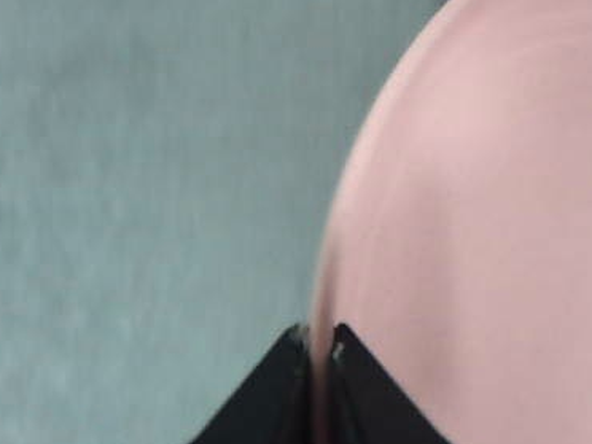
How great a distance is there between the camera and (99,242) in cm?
47.7

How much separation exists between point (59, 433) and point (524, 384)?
0.370 m

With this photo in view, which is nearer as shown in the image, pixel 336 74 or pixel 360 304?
pixel 360 304

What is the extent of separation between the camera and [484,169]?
16.7 cm

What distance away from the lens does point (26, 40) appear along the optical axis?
1.705 ft

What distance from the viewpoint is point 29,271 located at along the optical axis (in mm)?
492

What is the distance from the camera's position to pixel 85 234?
18.97 inches

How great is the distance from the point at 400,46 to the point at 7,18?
0.295 meters

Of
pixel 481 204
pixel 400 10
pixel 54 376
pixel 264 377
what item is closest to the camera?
pixel 264 377

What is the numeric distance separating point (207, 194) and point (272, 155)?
0.049m

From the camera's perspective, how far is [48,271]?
1.597ft

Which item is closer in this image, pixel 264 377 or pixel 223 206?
pixel 264 377

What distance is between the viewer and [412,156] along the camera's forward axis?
15.4 cm

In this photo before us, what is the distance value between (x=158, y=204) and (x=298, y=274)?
10.6 cm

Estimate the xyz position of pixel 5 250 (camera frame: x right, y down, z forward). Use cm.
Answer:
(-19.6, 1.9, 50.0)

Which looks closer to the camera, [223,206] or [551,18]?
[551,18]

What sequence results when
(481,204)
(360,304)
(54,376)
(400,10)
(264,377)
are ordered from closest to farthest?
(264,377)
(360,304)
(481,204)
(400,10)
(54,376)

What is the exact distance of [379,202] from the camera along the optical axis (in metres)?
0.148

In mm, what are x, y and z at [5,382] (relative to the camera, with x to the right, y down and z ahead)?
(-188, 104, 485)

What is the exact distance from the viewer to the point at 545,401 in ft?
0.568

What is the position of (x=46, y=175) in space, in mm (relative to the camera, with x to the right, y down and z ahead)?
(-169, -32, 498)

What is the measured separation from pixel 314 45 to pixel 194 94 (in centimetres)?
8.5

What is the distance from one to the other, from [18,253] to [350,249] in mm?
407
